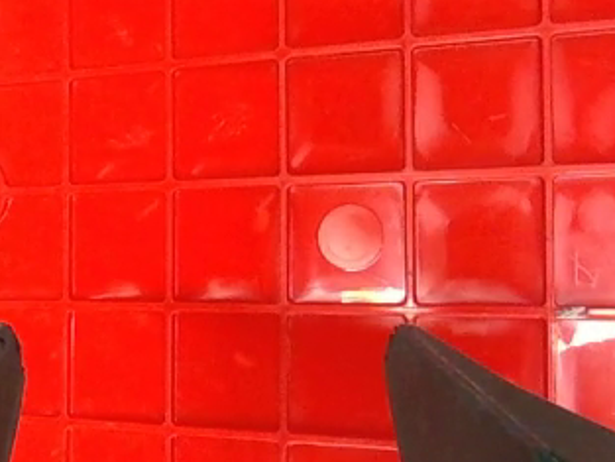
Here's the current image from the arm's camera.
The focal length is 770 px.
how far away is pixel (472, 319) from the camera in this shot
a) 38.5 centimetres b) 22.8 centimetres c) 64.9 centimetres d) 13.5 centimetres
b

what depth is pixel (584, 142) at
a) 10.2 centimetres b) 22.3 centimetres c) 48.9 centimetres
b

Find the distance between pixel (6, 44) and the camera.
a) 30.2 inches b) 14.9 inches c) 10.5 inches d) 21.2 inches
c

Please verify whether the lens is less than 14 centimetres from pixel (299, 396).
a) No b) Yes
a

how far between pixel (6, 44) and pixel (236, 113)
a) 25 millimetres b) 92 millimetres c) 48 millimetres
b

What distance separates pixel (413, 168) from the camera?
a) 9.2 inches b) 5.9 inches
a

